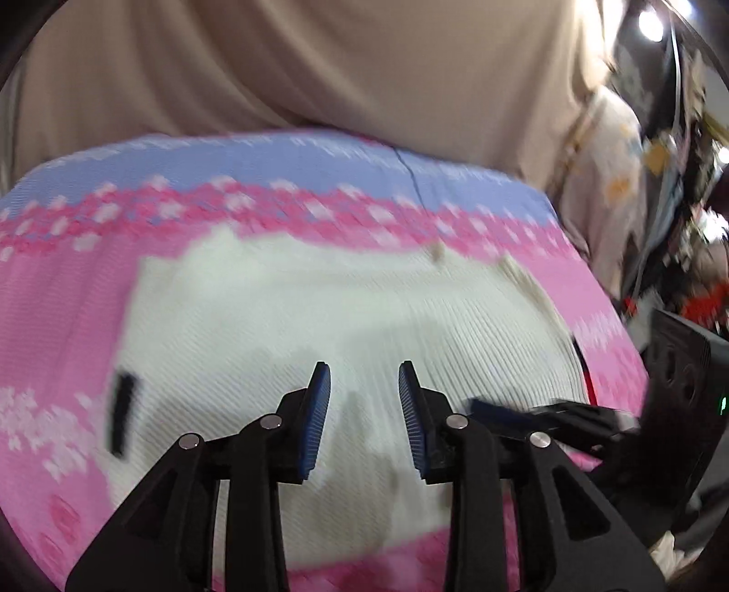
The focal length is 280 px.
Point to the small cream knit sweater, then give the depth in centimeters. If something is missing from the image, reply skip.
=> (318, 318), 21.0 centimetres
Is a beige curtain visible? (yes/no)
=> Yes
